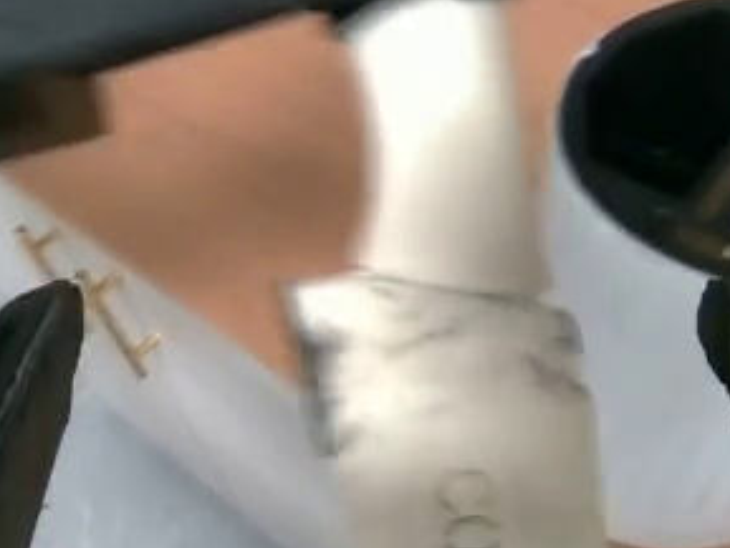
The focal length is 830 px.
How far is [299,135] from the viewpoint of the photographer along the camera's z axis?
0.626 meters

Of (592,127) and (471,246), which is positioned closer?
(471,246)

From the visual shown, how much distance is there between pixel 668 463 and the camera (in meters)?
0.318

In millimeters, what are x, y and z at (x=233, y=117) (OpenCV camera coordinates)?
(-104, -122, 650)

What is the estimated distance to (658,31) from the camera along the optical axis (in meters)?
0.321

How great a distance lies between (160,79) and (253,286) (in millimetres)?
255

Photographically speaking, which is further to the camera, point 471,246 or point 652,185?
point 652,185

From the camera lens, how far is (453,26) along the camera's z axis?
0.134 meters

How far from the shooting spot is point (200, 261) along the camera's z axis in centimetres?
55.3

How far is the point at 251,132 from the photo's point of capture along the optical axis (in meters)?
0.633

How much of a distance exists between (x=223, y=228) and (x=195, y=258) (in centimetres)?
3.1

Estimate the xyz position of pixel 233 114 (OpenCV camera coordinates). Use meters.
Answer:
(-0.104, -0.124, 0.652)

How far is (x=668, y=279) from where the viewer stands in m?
0.255

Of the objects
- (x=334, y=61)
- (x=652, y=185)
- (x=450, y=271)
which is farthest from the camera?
(x=334, y=61)

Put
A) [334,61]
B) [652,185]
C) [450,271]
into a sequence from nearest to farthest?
1. [450,271]
2. [652,185]
3. [334,61]

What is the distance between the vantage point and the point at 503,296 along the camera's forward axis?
13.6cm

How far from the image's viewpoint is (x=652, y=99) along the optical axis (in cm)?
31.9

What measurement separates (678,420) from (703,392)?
23 mm

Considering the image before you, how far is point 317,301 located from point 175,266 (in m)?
0.434

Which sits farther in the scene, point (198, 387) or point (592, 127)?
point (198, 387)

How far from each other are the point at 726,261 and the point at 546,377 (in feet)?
0.502

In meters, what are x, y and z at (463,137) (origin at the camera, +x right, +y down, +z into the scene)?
(0.016, -0.022, 0.138)

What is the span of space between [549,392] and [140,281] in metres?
0.462
